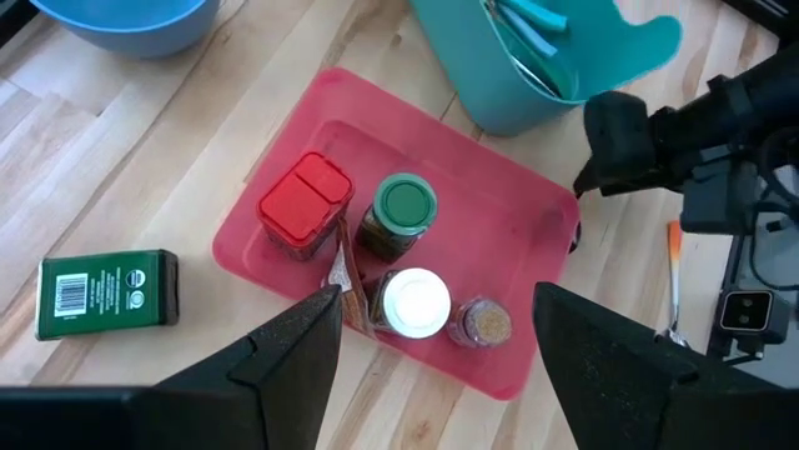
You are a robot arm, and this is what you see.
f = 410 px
To tow the green packet near column 107, row 294 closer to the centre of the photo, which side of it should the rope be tied to, right or left?
Answer: right
Someone behind the camera has a finger on the green packet near column 107, row 294. Should I tell them to slide it right or left to reach the small spice jar near column 481, row 321?
Answer: right
